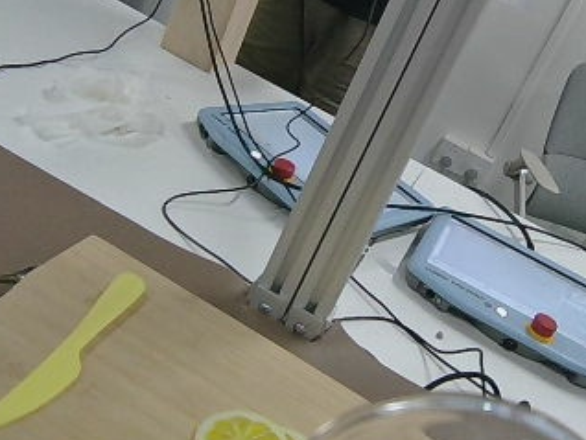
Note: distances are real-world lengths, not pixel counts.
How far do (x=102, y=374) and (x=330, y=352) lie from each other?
7.50 inches

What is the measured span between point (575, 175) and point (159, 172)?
4.364ft

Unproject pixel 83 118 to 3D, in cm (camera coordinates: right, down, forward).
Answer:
(-25.3, -12.4, 105.4)

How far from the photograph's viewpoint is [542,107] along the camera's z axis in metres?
2.495

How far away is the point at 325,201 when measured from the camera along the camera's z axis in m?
0.642

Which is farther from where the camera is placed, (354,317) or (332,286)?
(354,317)

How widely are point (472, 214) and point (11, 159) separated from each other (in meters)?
0.721

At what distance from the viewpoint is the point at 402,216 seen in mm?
1113

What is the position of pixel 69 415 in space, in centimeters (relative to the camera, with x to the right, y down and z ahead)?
(-13.1, 11.4, 53.0)

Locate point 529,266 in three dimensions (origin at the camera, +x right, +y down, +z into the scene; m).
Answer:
(0.318, 0.062, 1.133)

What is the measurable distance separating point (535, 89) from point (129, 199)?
1.793 meters

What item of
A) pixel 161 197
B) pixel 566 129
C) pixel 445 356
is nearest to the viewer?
pixel 445 356

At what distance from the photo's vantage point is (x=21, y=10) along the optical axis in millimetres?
1278

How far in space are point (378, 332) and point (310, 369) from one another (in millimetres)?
300

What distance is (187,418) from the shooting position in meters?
0.561

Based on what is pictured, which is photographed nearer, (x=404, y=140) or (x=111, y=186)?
(x=404, y=140)

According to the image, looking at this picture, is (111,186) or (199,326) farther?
(111,186)

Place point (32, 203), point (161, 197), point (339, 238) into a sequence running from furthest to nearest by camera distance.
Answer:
point (161, 197)
point (32, 203)
point (339, 238)

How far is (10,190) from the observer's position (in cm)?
72.1

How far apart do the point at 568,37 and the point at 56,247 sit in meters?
2.036

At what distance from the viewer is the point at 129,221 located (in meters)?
0.741

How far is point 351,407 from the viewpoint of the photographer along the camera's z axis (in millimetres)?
623

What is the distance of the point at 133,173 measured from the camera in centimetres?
102.1
